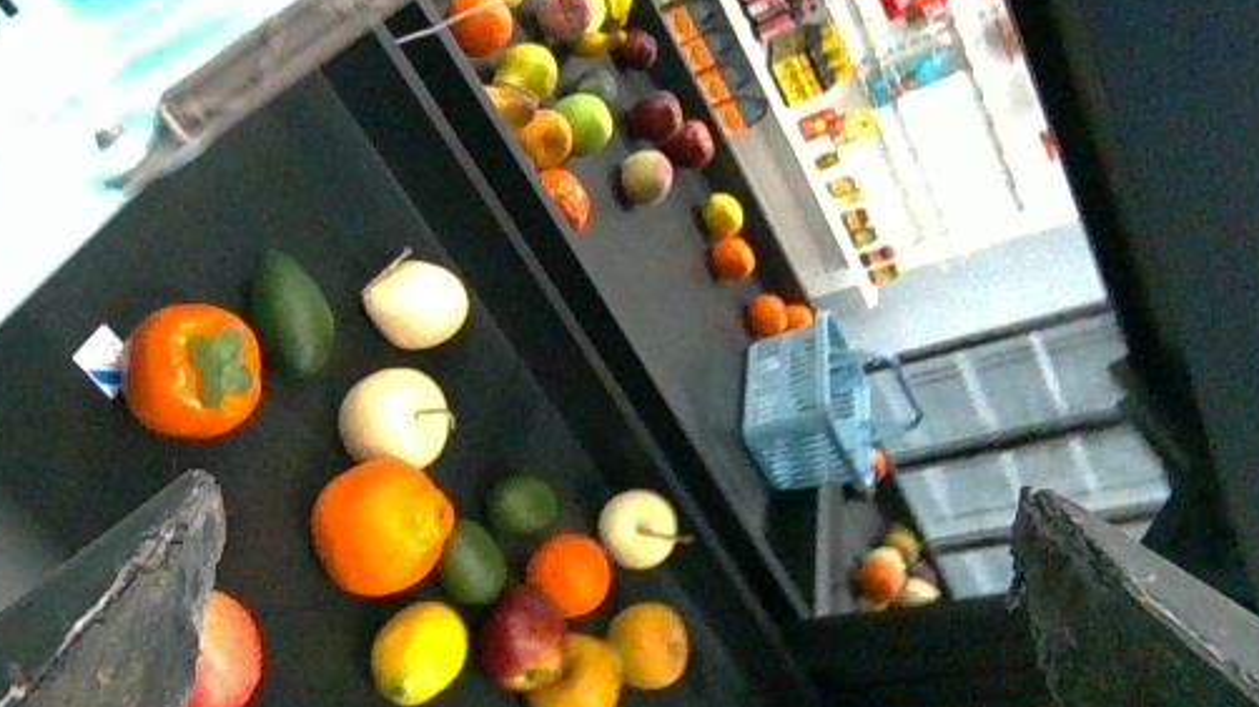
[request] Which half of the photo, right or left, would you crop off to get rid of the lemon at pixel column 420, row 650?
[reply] left
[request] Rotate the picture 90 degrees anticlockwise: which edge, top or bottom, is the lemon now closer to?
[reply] bottom
